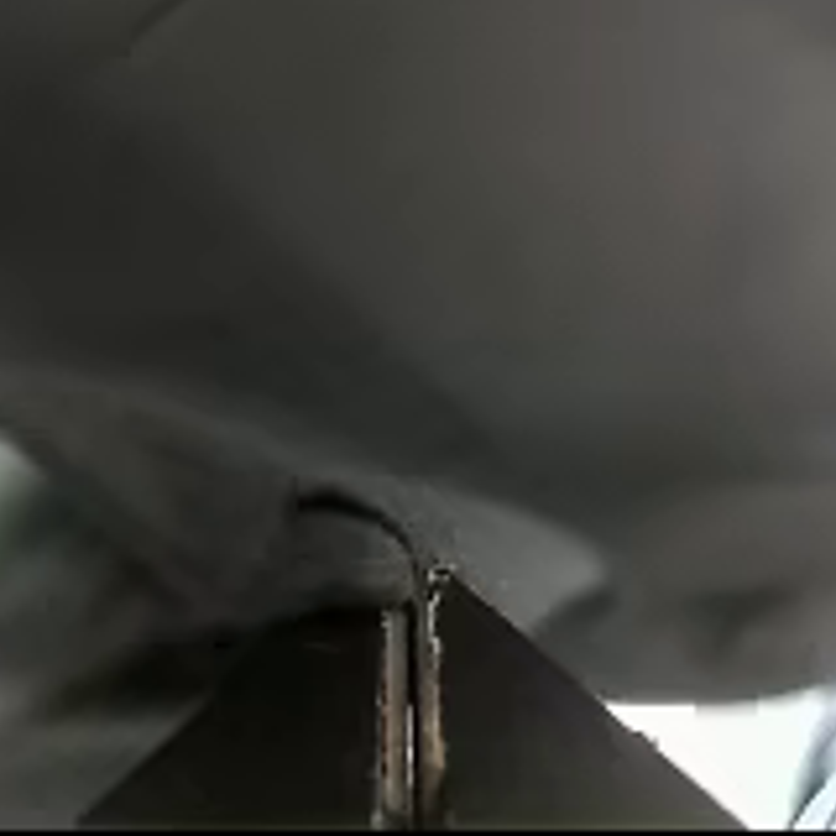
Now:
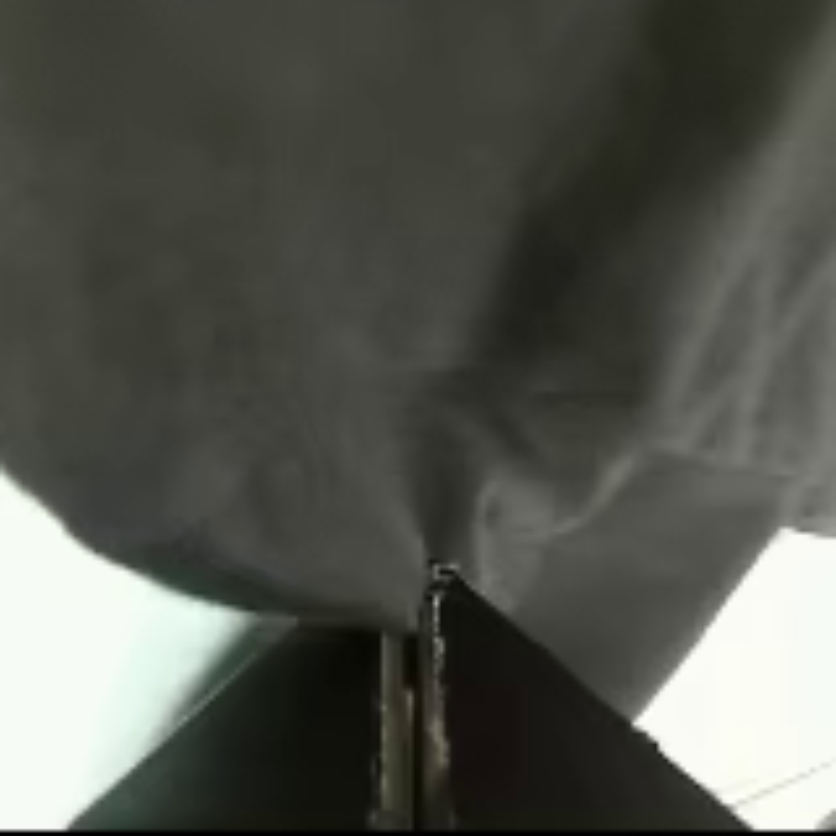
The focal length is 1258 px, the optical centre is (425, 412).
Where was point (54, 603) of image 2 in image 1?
out of view
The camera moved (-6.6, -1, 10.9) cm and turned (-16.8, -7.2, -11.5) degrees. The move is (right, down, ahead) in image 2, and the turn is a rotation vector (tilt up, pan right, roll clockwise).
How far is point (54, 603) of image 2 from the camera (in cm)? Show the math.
Match in image 1: out of view, so can't triangulate
Depth by eye ≈ 18.1 cm
